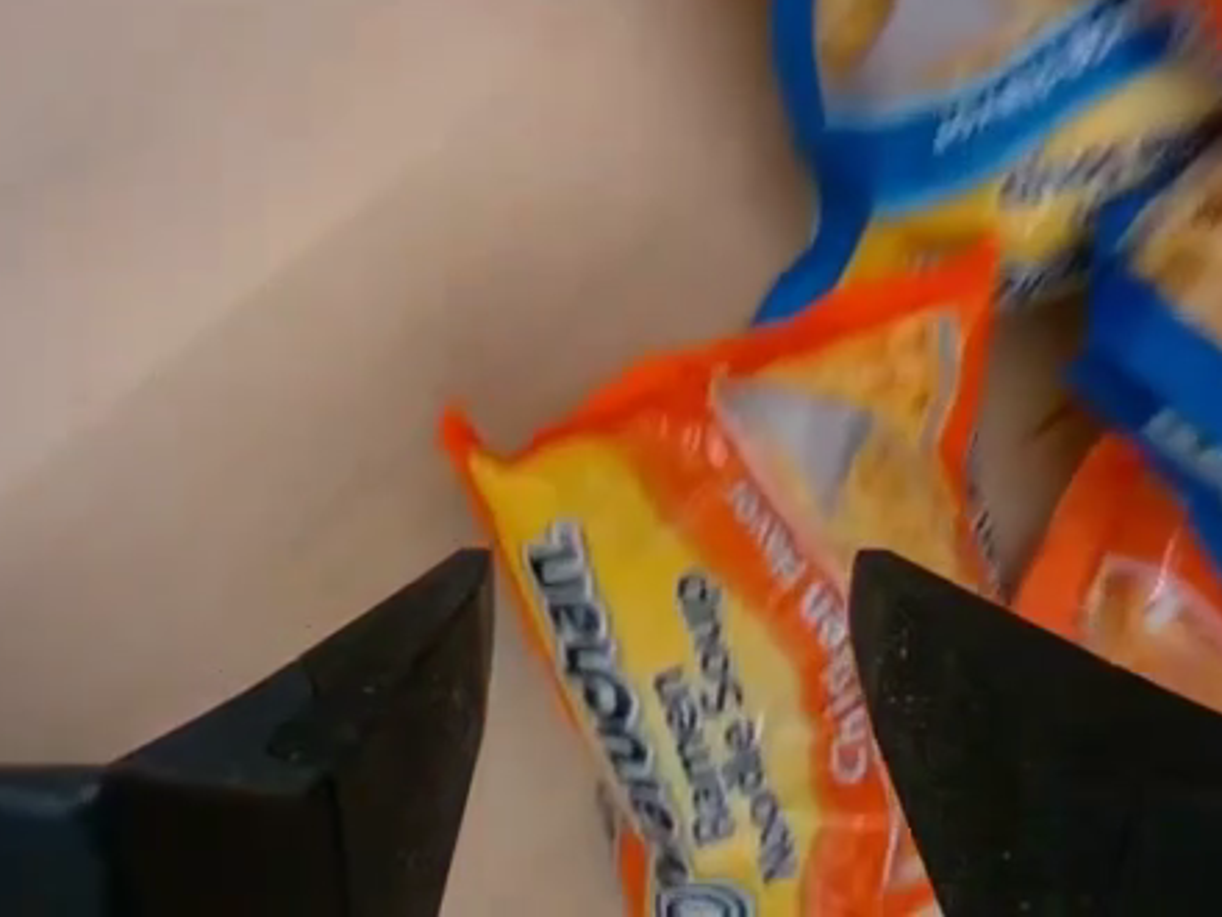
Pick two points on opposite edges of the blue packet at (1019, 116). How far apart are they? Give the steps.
Physical size ≈ 8.1 cm
Edge pixels: (790, 116), (1212, 116)
Size in pixels = 1212 − 790 = 422 px
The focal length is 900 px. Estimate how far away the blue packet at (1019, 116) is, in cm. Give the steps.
Distance from the camera = focal length × physical size ÷ size in pixels = 900 × 8.1 ÷ 422 = 17.3 cm
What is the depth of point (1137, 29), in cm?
16.7
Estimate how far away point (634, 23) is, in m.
0.20
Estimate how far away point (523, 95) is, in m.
0.20
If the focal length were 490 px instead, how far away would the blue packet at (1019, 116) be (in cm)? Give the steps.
Distance from the camera = focal length × physical size ÷ size in pixels = 490 × 8.1 ÷ 422 = 9.4 cm
